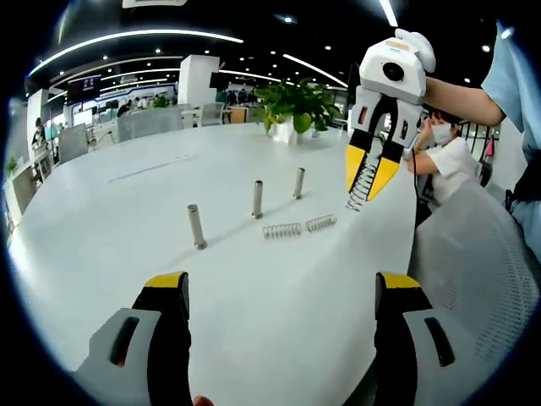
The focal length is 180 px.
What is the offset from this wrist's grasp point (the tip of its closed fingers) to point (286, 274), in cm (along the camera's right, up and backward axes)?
(0.5, -2.6, -7.0)

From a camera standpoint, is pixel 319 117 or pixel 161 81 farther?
pixel 161 81

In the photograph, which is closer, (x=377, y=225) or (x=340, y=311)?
(x=340, y=311)

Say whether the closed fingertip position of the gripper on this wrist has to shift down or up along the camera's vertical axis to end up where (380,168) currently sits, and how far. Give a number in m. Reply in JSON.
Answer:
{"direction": "up", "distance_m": 0.087}

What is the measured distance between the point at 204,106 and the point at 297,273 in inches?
128.49

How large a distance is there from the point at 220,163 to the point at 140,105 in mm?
5674

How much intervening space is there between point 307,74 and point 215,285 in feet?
21.991

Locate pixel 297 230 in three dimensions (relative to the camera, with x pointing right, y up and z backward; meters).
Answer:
(0.028, -0.046, -0.247)

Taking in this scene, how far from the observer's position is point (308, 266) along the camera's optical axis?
19.9 centimetres

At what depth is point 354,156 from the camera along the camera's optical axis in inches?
6.64

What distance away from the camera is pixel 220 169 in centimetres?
42.3

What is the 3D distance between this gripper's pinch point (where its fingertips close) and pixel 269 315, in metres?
0.057

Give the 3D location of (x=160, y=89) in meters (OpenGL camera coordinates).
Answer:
(-3.711, 3.416, -3.963)

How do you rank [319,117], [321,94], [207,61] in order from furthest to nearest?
[207,61] → [319,117] → [321,94]

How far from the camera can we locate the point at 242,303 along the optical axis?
14.8cm

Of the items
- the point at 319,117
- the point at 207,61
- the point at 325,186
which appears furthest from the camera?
the point at 207,61

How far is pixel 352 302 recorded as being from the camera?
6.09 inches

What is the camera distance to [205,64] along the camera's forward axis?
3732mm

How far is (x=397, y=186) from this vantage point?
47.9 centimetres

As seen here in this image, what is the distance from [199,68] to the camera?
3.670 m

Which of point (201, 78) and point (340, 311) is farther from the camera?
point (201, 78)

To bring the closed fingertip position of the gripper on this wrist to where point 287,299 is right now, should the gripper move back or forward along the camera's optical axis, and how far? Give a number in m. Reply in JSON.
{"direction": "forward", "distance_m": 0.042}

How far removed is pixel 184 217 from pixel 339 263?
0.229 meters

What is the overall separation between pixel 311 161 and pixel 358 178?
40.7 cm

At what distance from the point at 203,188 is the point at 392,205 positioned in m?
0.417

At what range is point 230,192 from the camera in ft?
1.089

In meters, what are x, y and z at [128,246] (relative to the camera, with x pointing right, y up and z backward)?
(-0.204, -0.066, -0.173)
